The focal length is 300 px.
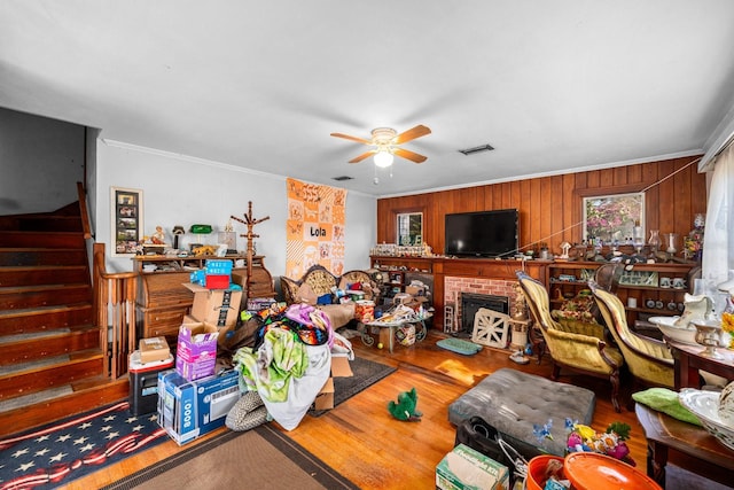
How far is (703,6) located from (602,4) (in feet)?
1.54

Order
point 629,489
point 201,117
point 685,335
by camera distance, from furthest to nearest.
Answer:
point 201,117 > point 685,335 > point 629,489

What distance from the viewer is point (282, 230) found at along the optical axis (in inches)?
191

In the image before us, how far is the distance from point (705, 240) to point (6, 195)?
7.97 meters

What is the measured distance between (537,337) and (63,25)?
494 centimetres

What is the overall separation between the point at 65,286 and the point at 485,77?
448 cm

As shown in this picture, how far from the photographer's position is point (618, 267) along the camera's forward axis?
3.49 metres

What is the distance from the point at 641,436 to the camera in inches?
90.4

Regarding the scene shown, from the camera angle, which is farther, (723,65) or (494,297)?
(494,297)

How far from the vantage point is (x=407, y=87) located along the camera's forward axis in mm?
2053

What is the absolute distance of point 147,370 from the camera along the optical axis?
2.50 m

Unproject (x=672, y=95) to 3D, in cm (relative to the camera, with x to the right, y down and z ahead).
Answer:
(222, -108, 217)

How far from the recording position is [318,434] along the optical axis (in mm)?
2270

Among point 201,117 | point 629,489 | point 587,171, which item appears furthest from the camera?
point 587,171

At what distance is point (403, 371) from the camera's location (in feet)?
11.3

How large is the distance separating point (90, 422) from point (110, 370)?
54 cm

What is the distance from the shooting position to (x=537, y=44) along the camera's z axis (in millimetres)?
1615

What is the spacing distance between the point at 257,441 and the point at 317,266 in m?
3.22

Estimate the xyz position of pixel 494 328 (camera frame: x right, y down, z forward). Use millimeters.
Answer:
(1875, 1228, 4367)

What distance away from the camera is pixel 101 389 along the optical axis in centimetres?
258

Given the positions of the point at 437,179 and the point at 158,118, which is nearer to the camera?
the point at 158,118

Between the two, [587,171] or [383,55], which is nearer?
[383,55]

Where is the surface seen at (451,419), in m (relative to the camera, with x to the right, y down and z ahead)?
(0.67, 1.39, 2.37)
